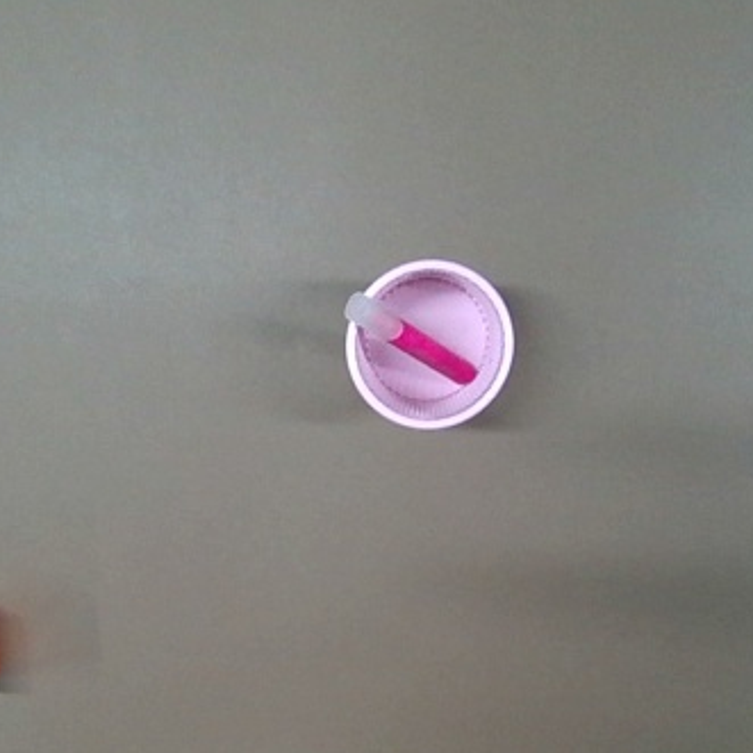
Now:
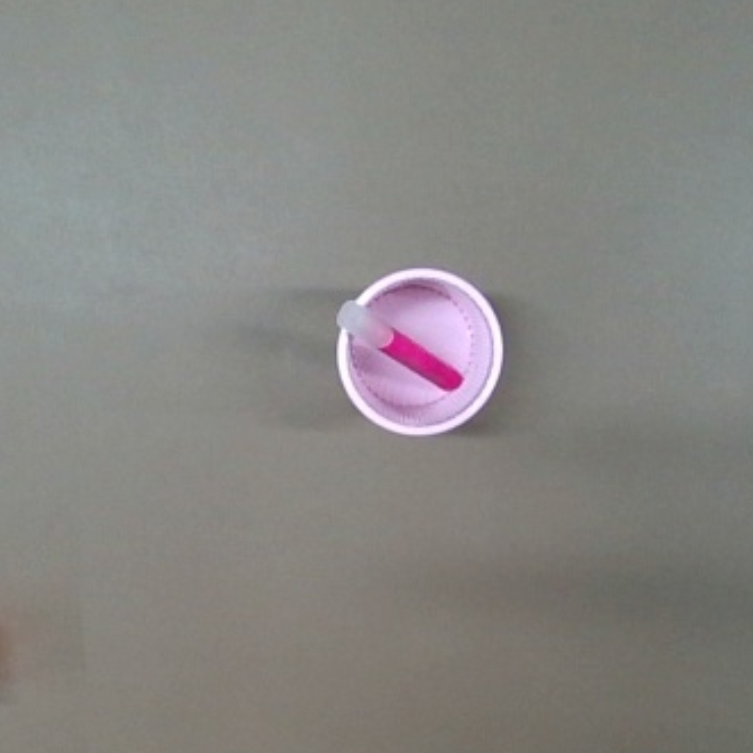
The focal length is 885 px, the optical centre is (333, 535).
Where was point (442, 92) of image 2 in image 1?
[458, 81]
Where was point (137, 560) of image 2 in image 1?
[151, 553]
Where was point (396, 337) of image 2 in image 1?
[406, 330]
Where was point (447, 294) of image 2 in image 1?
[460, 286]
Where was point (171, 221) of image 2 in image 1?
[186, 214]
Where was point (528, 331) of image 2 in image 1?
[543, 323]
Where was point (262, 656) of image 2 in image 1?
[275, 650]
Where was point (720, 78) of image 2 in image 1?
[744, 64]
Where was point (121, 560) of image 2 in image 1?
[135, 552]
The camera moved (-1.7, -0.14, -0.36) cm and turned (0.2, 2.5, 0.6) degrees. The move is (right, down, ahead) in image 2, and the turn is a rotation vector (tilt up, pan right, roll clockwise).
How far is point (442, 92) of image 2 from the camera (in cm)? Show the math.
Match in image 1: (458, 81)
Lens distortion: small
Corrected for the turn = (458, 81) rotated by (-0.2, -2.5, -0.6) degrees = (414, 86)
Shift in x = 414 − 442 = -28 px
Pixels from centre = 414 − 333 = 81 px
Depth = (focal length × move right − pixels from centre × move ahead) / shift = (885 × (-1.7) − 81 × (-0.36)) / (-28) = (-1504.5 − (-29.16)) / (-28) = -1475.34 / (-28) = 52.7 cm
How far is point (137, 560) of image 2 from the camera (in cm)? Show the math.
Match in image 1: (151, 553)
Lens distortion: small
Corrected for the turn = (151, 553) rotated by (-0.2, -2.5, -0.6) degrees = (111, 558)
Shift in x = 111 − 137 = -26 px
Pixels from centre = 111 − 333 = -222 px
Depth = (focal length × move right − pixels from centre × move ahead) / shift = (885 × (-1.7) − (-222) × (-0.36)) / (-26) = (-1504.5 − 79.92) / (-26) = -1584.42 / (-26) = 60.9 cm
